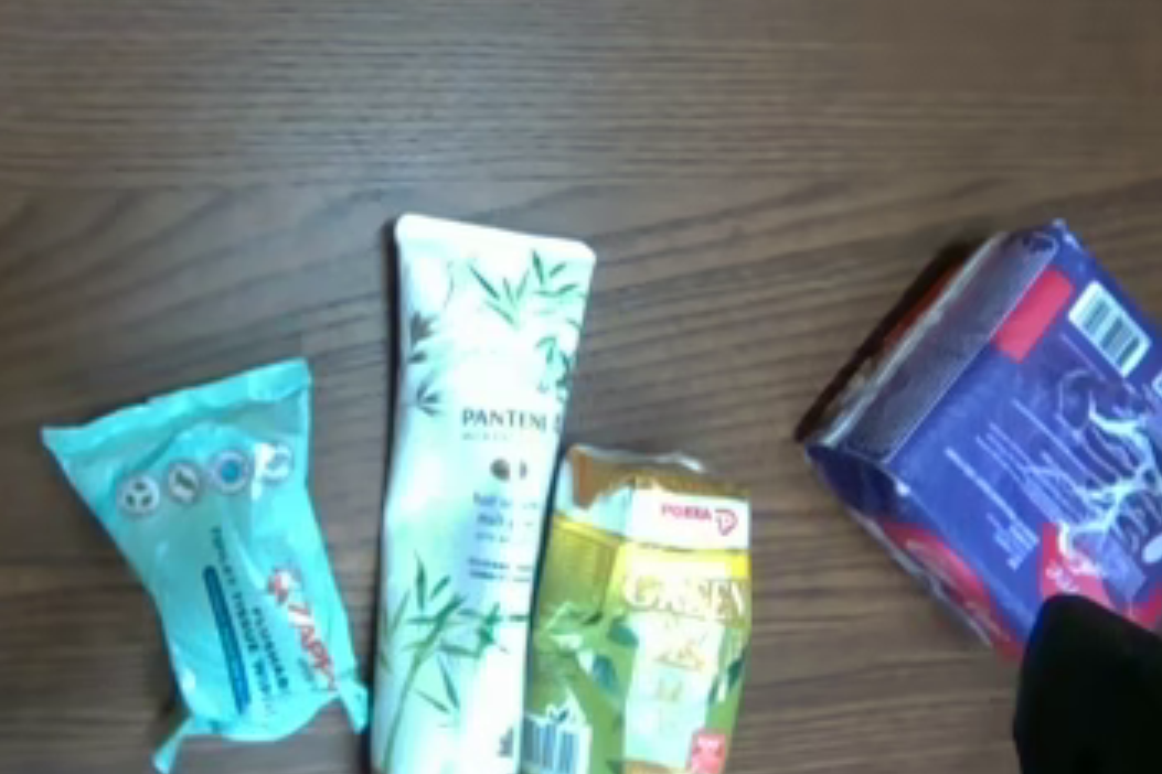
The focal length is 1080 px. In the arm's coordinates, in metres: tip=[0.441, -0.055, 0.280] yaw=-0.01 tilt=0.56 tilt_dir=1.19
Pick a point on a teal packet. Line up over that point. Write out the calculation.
Teal packet: at (187, 468)
Where the gripper would land: (251, 421)
Offset right in the picture ≈ -0.020 m
Offset up in the picture ≈ -0.014 m
Picture right, in the arm's axes = (cos(yaw), sin(yaw)) = (cos(-0.01), sin(-0.01)) = (1.000, -0.010)
Picture up, in the arm's axes = (-sin(yaw), cos(yaw)) = (0.010, 1.000)
Move = offset right × picture right + offset up × picture up = -0.020 × (1.000, -0.010) + (-0.014) × (0.010, 1.000) = (-0.020, -0.014) m
Target = tip + move = (0.441, -0.055) + (-0.020, -0.014) = (0.421, -0.069) m
Distance to move = √((-0.020)² + (-0.014)²) = 0.024 m
Lined up before the move (within 0.02 m)? 0.024 ≥ 0.02, so no
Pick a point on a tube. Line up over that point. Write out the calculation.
Tube: at (488, 282)
Where the gripper would land: (251, 421)
Offset right in the picture ≈ 0.080 m
Offset up in the picture ≈ 0.048 m
Picture right, in the arm's axes = (cos(yaw), sin(yaw)) = (cos(-0.01), sin(-0.01)) = (1.000, -0.010)
Picture up, in the arm's axes = (-sin(yaw), cos(yaw)) = (0.010, 1.000)
Move = offset right × picture right + offset up × picture up = 0.080 × (1.000, -0.010) + 0.048 × (0.010, 1.000) = (0.080, 0.047) m
Target = tip + move = (0.441, -0.055) + (0.080, 0.047) = (0.521, -0.008) m
Distance to move = √(0.080² + 0.047²) = 0.093 m
Lined up before the move (within 0.02 m)? 0.093 ≥ 0.02, so no
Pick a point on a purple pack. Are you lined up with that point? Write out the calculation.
Purple pack: at (1034, 451)
Where the gripper would land: (251, 421)
Offset right in the picture ≈ 0.265 m
Offset up in the picture ≈ -0.008 m
Picture right, in the arm's axes = (cos(yaw), sin(yaw)) = (cos(-0.01), sin(-0.01)) = (1.000, -0.010)
Picture up, in the arm's axes = (-sin(yaw), cos(yaw)) = (0.010, 1.000)
Move = offset right × picture right + offset up × picture up = 0.265 × (1.000, -0.010) + (-0.008) × (0.010, 1.000) = (0.265, -0.011) m
Target = tip + move = (0.441, -0.055) + (0.265, -0.011) = (0.706, -0.066) m
Distance to move = √(0.265² + (-0.011)²) = 0.265 m
Lined up (within 0.02 m)? 0.265 ≥ 0.02, so no
